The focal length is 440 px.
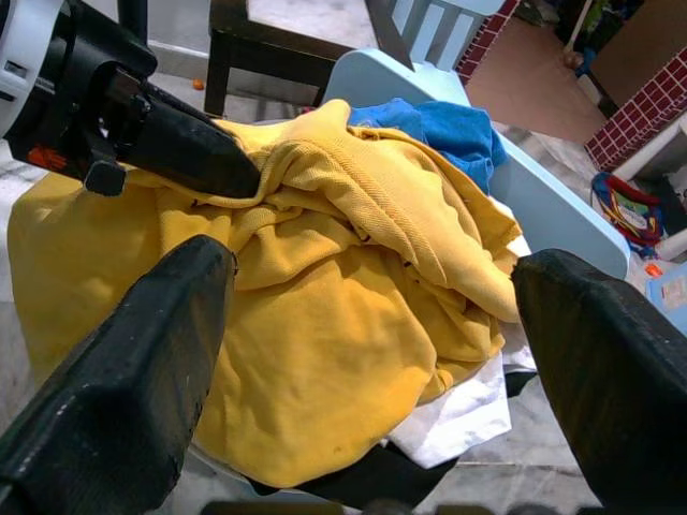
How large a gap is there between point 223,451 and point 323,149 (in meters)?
0.157

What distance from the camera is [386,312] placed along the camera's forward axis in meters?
0.222

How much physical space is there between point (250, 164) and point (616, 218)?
1812mm

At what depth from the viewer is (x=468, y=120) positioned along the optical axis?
1.315 feet

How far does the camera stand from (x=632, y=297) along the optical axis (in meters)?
0.071

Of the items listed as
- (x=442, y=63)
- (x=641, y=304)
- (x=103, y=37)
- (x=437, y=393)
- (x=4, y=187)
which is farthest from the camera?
(x=442, y=63)

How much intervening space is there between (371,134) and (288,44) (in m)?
0.605

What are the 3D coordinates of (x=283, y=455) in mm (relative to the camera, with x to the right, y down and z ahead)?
(-29, 98, 211)

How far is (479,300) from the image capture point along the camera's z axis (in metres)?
0.250

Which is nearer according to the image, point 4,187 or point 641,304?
point 641,304

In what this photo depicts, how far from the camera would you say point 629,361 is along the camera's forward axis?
2.52 inches

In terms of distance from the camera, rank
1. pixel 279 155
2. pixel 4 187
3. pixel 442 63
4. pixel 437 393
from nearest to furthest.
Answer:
pixel 279 155 → pixel 437 393 → pixel 4 187 → pixel 442 63

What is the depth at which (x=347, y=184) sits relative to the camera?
204 mm

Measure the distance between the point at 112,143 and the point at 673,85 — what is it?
2040 mm

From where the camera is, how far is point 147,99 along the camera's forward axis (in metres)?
0.167

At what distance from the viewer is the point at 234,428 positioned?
8.48 inches

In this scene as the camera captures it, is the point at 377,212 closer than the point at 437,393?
Yes

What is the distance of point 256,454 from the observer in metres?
0.213

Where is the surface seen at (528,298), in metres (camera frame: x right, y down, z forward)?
(0.041, 0.010, 0.096)

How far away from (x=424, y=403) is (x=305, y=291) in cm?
10.5

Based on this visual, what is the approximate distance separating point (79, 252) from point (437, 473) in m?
0.234

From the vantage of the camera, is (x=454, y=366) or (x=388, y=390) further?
(x=454, y=366)

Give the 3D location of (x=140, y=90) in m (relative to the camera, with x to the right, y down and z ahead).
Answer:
(-0.078, -0.063, 0.166)
